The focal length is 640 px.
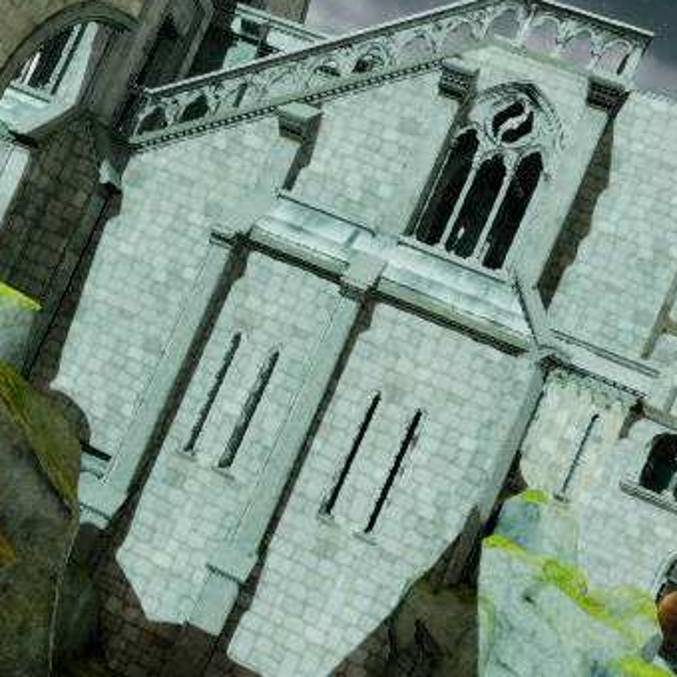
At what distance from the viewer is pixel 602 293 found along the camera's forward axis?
17.2 meters

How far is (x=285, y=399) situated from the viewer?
14.0 metres

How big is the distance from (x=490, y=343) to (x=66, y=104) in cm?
1150

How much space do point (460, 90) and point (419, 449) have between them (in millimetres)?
8277

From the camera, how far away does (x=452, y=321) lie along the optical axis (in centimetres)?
1372

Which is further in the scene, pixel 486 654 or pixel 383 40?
pixel 383 40

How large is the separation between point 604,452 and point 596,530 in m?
2.29

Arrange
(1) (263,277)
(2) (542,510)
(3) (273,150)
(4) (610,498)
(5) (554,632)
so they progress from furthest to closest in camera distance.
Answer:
(4) (610,498) → (3) (273,150) → (1) (263,277) → (2) (542,510) → (5) (554,632)

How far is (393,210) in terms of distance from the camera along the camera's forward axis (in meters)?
15.1

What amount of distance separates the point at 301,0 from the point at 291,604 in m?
22.2

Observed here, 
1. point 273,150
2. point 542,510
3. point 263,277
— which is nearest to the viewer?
point 542,510

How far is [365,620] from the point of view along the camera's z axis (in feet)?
42.5

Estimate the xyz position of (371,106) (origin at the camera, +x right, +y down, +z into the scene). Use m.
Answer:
(0.80, -5.55, 16.03)

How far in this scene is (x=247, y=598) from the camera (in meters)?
13.2

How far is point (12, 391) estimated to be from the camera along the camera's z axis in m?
7.22

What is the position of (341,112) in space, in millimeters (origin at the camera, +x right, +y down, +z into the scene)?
(79, -5443, 16108)

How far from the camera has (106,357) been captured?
619 inches

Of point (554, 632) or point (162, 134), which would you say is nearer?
point (554, 632)

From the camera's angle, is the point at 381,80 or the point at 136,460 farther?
the point at 381,80

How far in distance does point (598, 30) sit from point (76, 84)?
12424 millimetres

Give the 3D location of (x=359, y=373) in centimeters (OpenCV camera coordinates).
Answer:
(46, 82, 1394)

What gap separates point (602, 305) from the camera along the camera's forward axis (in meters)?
17.1

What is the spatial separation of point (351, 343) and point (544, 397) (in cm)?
581
